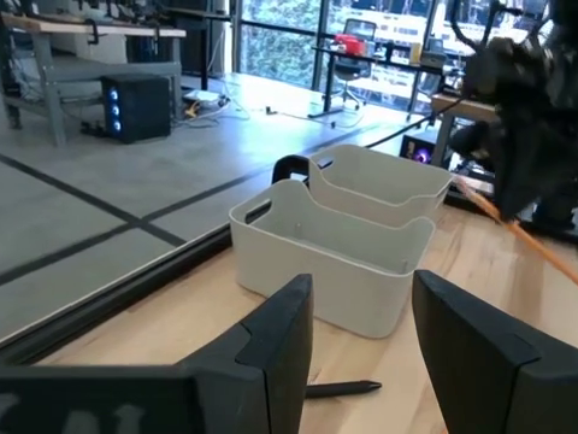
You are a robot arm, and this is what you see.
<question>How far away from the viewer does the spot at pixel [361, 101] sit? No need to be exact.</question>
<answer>14 feet</answer>
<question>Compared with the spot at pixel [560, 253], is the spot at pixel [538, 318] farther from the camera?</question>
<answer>no</answer>
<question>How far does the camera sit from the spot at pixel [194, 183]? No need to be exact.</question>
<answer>9 feet</answer>
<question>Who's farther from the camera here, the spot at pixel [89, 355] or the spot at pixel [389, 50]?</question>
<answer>the spot at pixel [389, 50]</answer>
